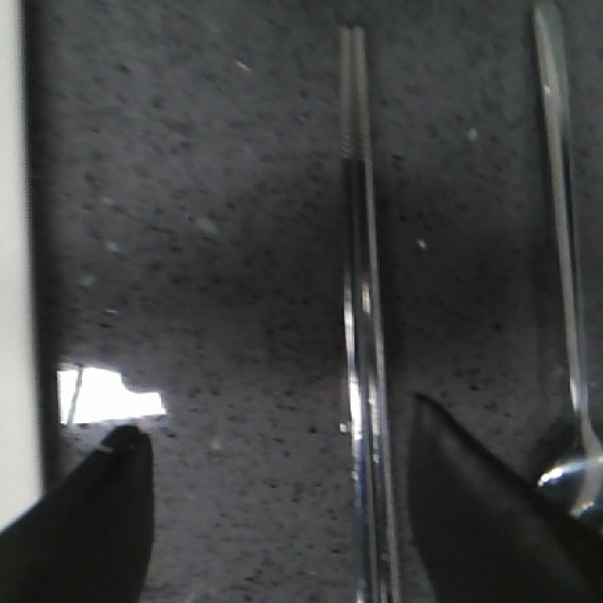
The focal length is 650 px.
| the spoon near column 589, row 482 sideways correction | 10.1 cm right |
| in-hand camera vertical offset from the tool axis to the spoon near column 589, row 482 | 6.4 cm down |
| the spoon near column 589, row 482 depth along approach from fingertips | 8.4 cm |
